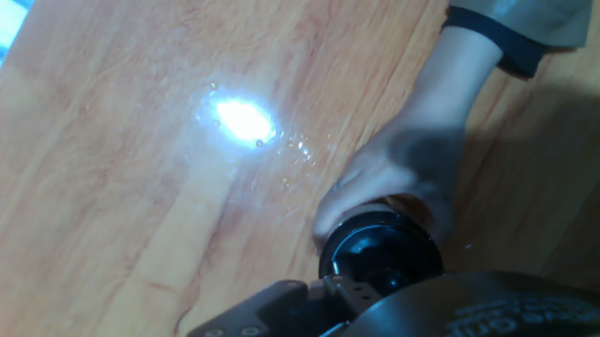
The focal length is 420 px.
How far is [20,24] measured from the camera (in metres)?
0.323

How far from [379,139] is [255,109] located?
0.099m

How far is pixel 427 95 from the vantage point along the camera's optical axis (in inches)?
11.33

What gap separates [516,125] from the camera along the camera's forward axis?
12.83 inches

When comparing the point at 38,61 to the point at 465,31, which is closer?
the point at 465,31

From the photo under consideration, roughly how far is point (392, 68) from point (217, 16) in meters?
0.139

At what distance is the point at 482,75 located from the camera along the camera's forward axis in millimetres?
280

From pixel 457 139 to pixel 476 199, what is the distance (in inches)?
2.70

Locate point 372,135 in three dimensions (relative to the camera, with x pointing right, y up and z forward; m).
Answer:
(0.052, 0.027, 0.327)

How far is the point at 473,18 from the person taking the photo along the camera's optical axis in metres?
0.275

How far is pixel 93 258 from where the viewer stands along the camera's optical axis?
0.335 metres

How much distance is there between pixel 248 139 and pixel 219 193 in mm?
48

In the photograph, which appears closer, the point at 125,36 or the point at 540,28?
the point at 540,28

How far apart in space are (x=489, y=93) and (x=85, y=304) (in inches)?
14.00

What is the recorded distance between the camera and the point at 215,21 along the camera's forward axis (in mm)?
322

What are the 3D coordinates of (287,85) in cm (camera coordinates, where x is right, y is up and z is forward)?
(-1.4, 6.5, 32.5)

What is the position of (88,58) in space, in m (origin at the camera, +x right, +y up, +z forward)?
(-0.166, 0.085, 0.325)

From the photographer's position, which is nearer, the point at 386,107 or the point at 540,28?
the point at 540,28

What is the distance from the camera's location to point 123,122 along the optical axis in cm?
32.8

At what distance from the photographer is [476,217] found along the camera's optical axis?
13.05 inches

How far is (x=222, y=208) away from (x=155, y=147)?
0.230ft
